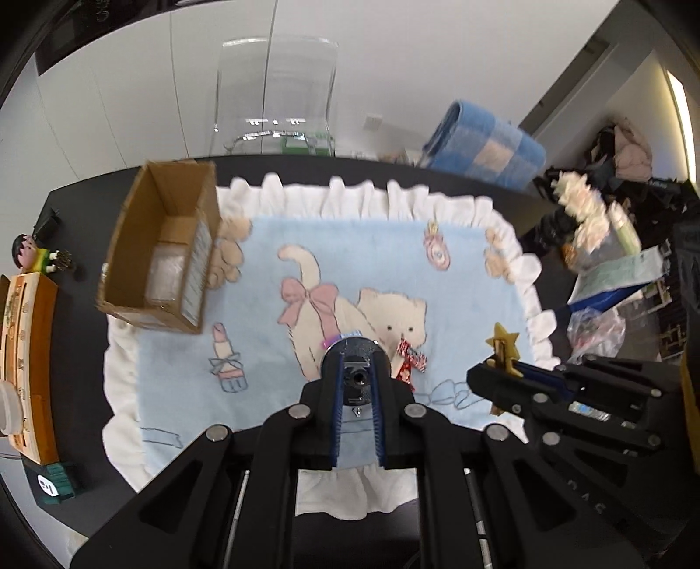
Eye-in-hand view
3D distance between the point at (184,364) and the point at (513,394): 15 inches
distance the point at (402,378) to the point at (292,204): 13 inches
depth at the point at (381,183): 21 inches
